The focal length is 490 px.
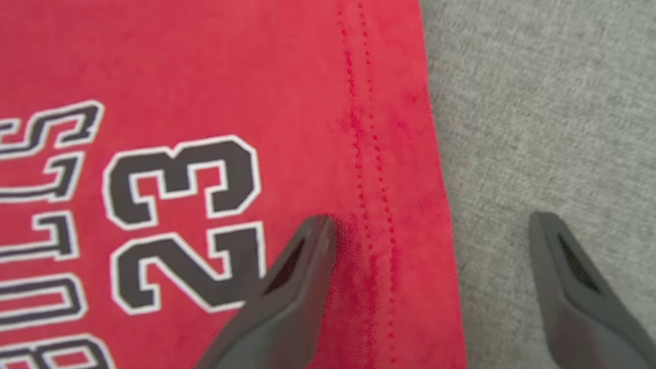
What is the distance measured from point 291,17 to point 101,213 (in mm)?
59

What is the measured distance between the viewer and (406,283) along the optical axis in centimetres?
10.1

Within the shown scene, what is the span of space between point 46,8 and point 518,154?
12.0 cm

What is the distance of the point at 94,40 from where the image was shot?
0.13 metres

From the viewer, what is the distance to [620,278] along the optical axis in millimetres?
94

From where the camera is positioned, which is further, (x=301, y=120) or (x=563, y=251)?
(x=301, y=120)

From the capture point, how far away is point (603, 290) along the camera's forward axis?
77 millimetres

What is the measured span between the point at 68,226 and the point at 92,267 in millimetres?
10

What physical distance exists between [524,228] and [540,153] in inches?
0.68

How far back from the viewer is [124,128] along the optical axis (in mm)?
117

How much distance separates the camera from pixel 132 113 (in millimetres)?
118

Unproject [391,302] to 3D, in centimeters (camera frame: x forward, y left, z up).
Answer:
(10.0, -1.3, -2.4)

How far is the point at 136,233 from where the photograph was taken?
110 mm

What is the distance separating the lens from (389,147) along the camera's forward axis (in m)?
0.11

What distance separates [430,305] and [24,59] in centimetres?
11.1

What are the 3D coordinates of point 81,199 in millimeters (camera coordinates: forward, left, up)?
(113, 51, -3)

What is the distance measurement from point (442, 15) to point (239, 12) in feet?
0.16

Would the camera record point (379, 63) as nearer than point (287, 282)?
No

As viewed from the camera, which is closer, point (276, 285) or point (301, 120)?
point (276, 285)

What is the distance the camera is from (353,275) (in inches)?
4.04

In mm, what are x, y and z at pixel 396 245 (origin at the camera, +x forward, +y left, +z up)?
(102, -14, -13)
